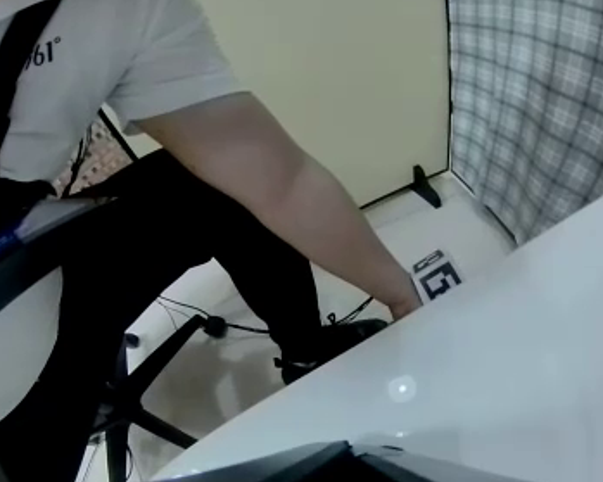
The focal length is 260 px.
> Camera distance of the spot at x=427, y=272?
321 millimetres
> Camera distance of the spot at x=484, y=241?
648 millimetres
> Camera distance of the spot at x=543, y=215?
428 millimetres
